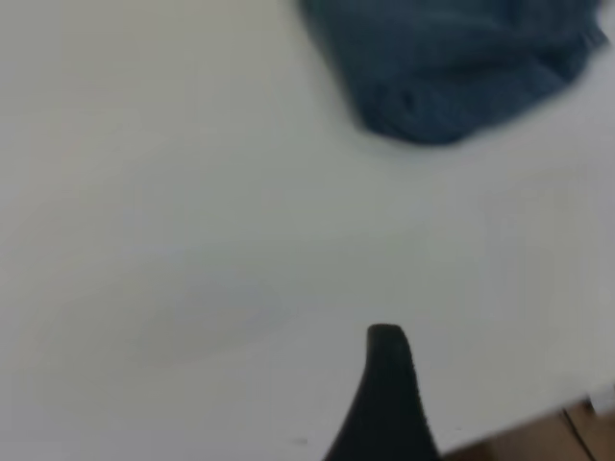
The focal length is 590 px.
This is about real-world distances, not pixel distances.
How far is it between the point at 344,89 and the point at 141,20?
0.196 metres

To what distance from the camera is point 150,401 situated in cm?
41.7

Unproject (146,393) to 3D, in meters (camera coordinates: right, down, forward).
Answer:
(-0.118, 0.110, 0.419)

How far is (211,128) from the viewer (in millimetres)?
507

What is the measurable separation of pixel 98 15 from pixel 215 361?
0.337 metres

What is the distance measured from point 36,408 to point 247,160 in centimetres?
24.4

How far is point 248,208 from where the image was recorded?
48.1 centimetres

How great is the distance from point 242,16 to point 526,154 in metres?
0.288

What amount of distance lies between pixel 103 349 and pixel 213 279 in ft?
0.305

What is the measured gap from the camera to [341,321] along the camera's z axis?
17.80 inches

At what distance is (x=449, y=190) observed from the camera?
502 mm

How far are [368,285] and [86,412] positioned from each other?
0.223m

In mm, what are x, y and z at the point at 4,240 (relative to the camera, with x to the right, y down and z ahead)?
(-236, 2, 453)

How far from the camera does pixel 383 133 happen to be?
502mm

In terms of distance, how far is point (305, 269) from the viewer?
46.6 cm

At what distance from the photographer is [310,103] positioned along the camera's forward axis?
0.526 m

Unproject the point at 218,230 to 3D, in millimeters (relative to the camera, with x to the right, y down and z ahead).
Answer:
(-76, -6, 470)

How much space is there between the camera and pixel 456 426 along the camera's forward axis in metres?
0.429
